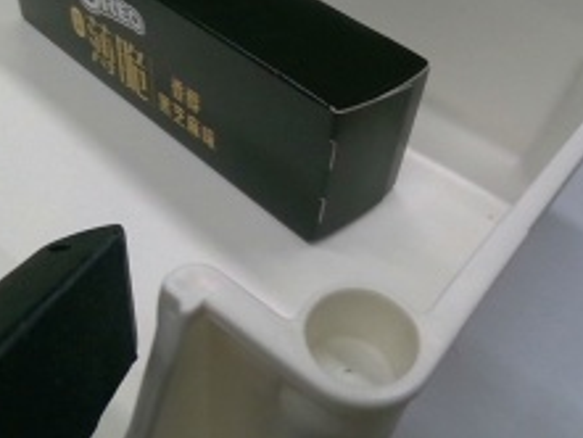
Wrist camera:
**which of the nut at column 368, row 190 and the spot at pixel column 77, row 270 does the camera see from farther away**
Not in this picture.

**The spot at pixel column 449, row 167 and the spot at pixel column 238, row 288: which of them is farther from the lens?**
The spot at pixel column 449, row 167.

